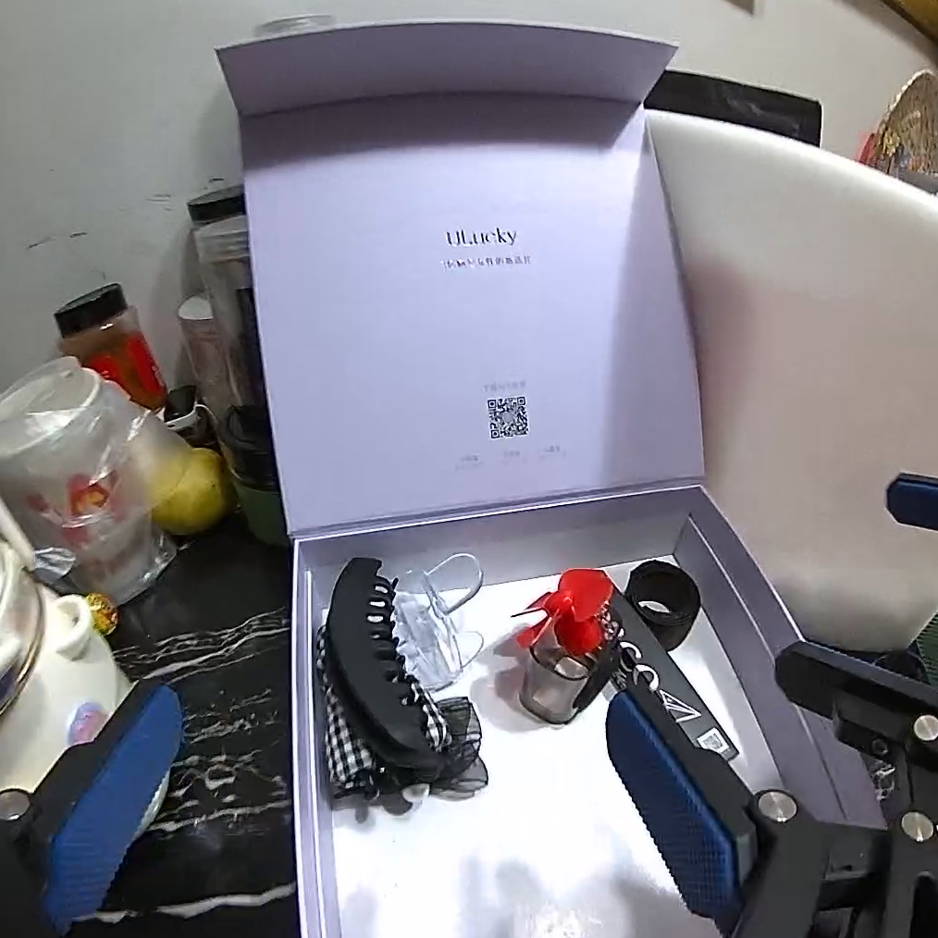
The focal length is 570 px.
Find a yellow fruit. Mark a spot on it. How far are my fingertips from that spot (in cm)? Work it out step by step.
Where the fingertips would meet: pixel (387, 675), depth ≈ 13.1 cm
Yellow fruit: pixel (203, 497), depth ≈ 33.9 cm
Ahead = object depth - fingertip depth = 33.9 - 13.1 = 20.8 cm
Right of the fingertips ≈ -11.4 cm
Down from the fingertips ≈ -5.4 cm
Distance = √(ahead² + right² + down²) = √(20.8² + (-11.4)² + (-5.4)²) = 24.3 cm
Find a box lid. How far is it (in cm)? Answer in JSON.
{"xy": [475, 321], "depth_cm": 25.3}
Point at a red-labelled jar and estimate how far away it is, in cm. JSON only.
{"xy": [100, 329], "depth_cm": 36.3}
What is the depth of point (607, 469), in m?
0.271
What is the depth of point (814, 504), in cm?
22.8
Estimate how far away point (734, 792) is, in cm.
6.9
